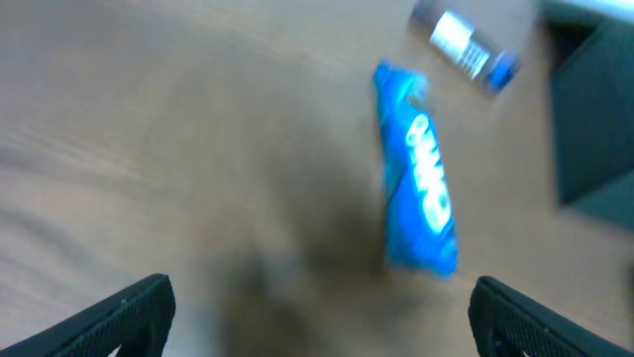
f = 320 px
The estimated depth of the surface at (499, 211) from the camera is 11.0 inches.
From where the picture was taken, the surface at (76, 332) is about 2.5 inches away.
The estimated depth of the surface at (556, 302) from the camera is 9.6 inches.
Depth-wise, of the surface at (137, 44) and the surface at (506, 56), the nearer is the surface at (137, 44).
